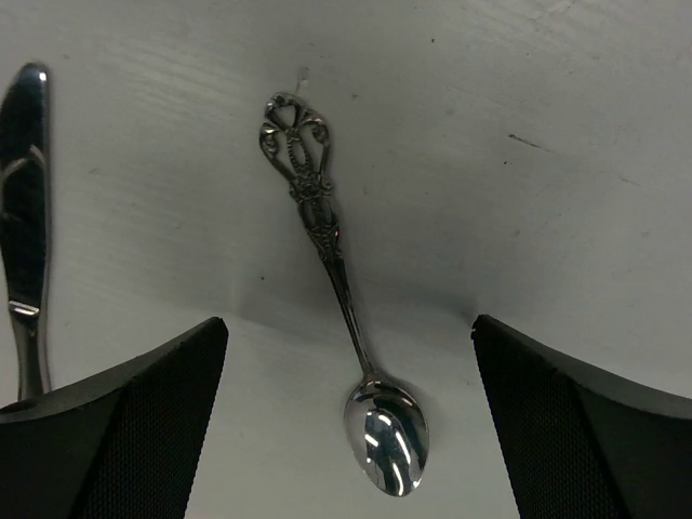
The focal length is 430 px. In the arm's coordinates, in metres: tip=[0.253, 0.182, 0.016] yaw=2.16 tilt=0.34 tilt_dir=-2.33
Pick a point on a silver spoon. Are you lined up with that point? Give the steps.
Silver spoon: at (337, 283)
Going straight down, the gripper lands at: (351, 314)
Offset right in the image ≈ -0.004 m
Offset up in the image ≈ 0.014 m
Image right, in the arm's axes = (cos(yaw), sin(yaw)) = (cos(2.16), sin(2.16)) = (-0.556, 0.831)
Image up, in the arm's axes = (-sin(yaw), cos(yaw)) = (-0.831, -0.556)
Move = offset right × image right + offset up × image up = -0.004 × (-0.556, 0.831) + 0.014 × (-0.831, -0.556) = (-0.009, -0.011) m
New position = tip + move = (0.253, 0.182) + (-0.009, -0.011) = (0.244, 0.171) m
Distance to move = √((-0.009)² + (-0.011)²) = 0.014 m
Lined up (within 0.02 m)? 0.014 < 0.02, so yes
